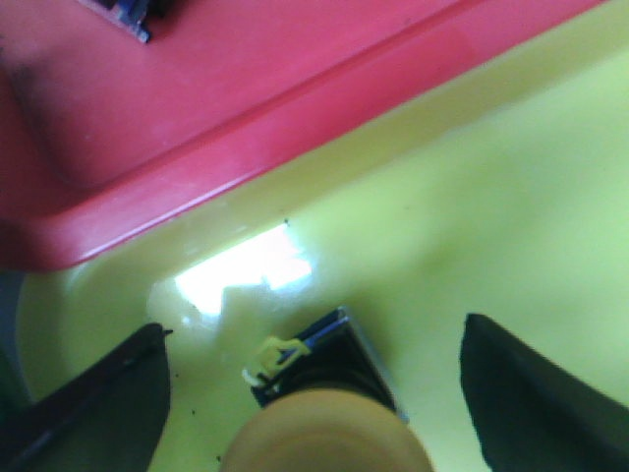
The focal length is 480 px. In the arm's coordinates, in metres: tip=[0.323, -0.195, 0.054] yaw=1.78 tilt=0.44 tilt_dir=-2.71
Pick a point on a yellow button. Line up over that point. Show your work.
Yellow button: at (324, 428)
Where the gripper would land: (320, 356)
Gap right in the image ≈ 0.004 m
Gap up in the image ≈ -0.004 m
Image right, in the arm's axes = (cos(yaw), sin(yaw)) = (cos(1.78), sin(1.78)) = (-0.208, 0.978)
Image up, in the arm's axes = (-sin(yaw), cos(yaw)) = (-0.978, -0.208)
Move = gap right · image right + gap up · image up = 0.004 · (-0.208, 0.978) + (-0.004) · (-0.978, -0.208) = (0.003, 0.005) m
Goal = tip + move = (0.323, -0.195) + (0.003, 0.005) = (0.326, -0.190) m
Length of the move = √(0.003² + 0.005²) = 0.006 m
Lined up before moving (within 0.02 m)? 0.006 < 0.02, so yes
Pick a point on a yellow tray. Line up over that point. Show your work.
Yellow tray: at (472, 226)
Where the gripper would land: (320, 356)
Gap right in the image ≈ 0.045 m
Gap up in the image ≈ 0.032 m
Image right, in the arm's axes = (cos(yaw), sin(yaw)) = (cos(1.78), sin(1.78)) = (-0.208, 0.978)
Image up, in the arm's axes = (-sin(yaw), cos(yaw)) = (-0.978, -0.208)
Move = gap right · image right + gap up · image up = 0.045 · (-0.208, 0.978) + 0.032 · (-0.978, -0.208) = (-0.041, 0.037) m
Goal = tip + move = (0.323, -0.195) + (-0.041, 0.037) = (0.282, -0.158) m
Length of the move = √((-0.041)² + 0.037²) = 0.055 m
Lined up before moving (within 0.02 m)? 0.055 ≥ 0.02, so no
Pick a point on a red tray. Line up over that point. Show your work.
Red tray: at (198, 109)
Where the gripper would land: (320, 356)
Gap right in the image ≈ -0.040 m
Gap up in the image ≈ 0.072 m
Image right, in the arm's axes = (cos(yaw), sin(yaw)) = (cos(1.78), sin(1.78)) = (-0.208, 0.978)
Image up, in the arm's axes = (-sin(yaw), cos(yaw)) = (-0.978, -0.208)
Move = gap right · image right + gap up · image up = -0.040 · (-0.208, 0.978) + 0.072 · (-0.978, -0.208) = (-0.062, -0.054) m
Goal = tip + move = (0.323, -0.195) + (-0.062, -0.054) = (0.261, -0.249) m
Length of the move = √((-0.062)² + (-0.054)²) = 0.082 m
Lined up before moving (within 0.02 m)? 0.082 ≥ 0.02, so no
